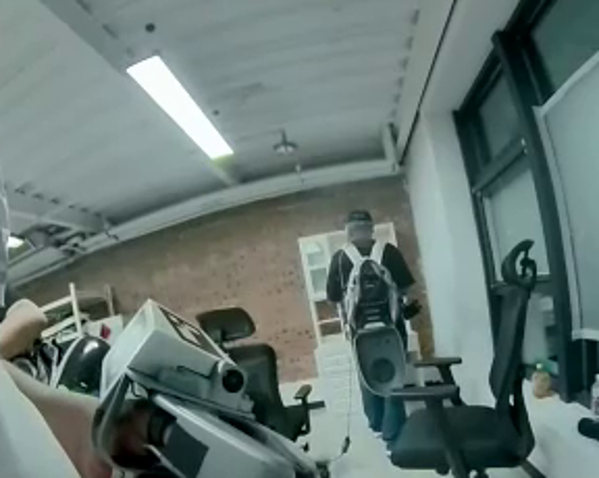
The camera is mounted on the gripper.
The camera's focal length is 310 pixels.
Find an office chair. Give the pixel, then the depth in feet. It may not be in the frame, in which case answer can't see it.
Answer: x=460, y=416, 3.5 feet
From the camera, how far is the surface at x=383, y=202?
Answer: approx. 11.3 feet
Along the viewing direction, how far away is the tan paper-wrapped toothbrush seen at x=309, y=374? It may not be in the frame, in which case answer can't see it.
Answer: can't see it
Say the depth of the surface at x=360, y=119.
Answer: approx. 9.9 feet
